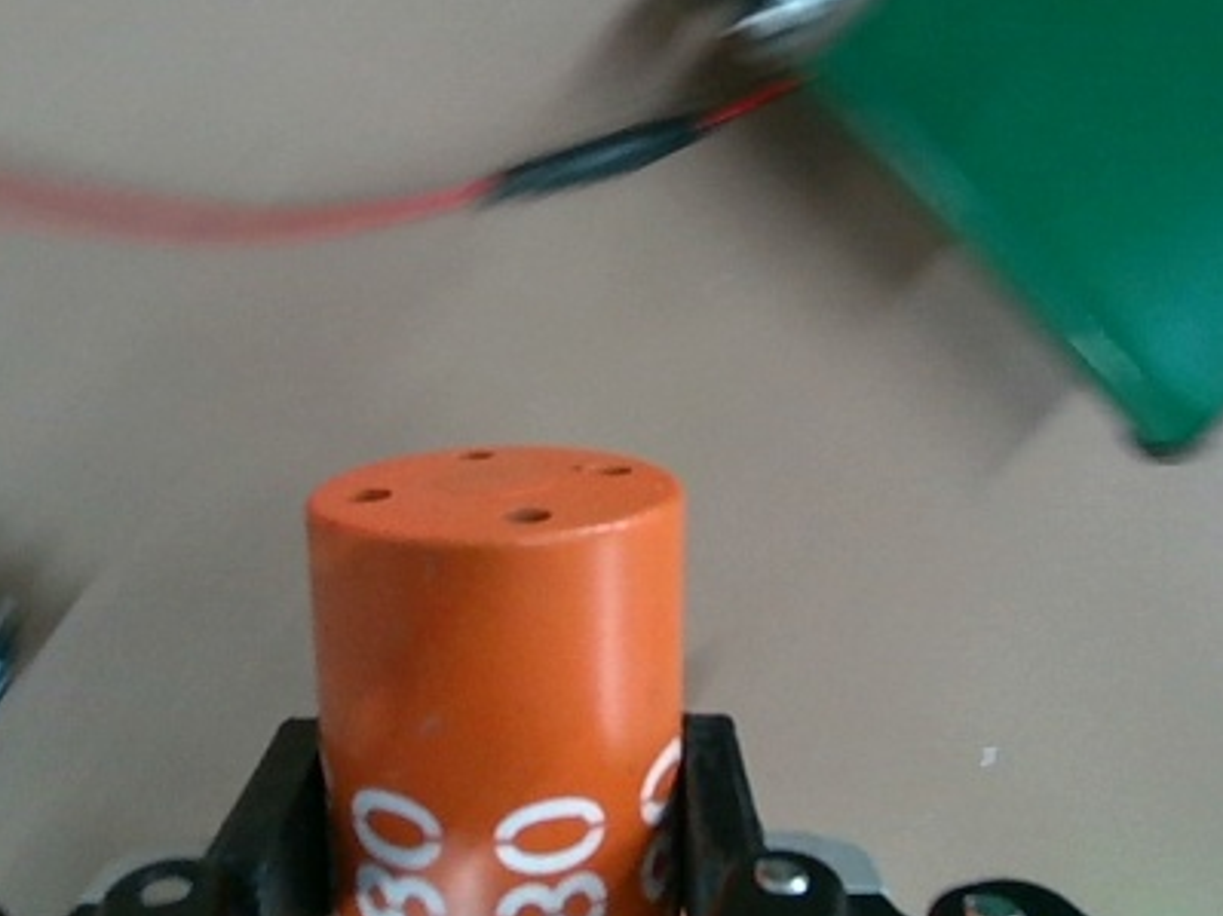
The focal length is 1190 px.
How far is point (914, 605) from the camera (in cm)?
37.9
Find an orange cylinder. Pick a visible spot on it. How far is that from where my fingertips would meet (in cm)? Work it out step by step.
Where the fingertips would meet: at (508, 780), depth: about 16.4 cm
Orange cylinder: at (495, 580), depth: about 12.0 cm
Ahead = object depth - fingertip depth = 12.0 - 16.4 = -4.4 cm
Right of the fingertips: about 0.1 cm
Down from the fingertips: about -3.7 cm
Total distance = sqrt(ahead^2 + right^2 + down^2) = sqrt((-4.4)^2 + 0.1^2 + (-3.7)^2) = 5.7 cm
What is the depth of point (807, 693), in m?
0.378
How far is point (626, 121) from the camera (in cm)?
30.6
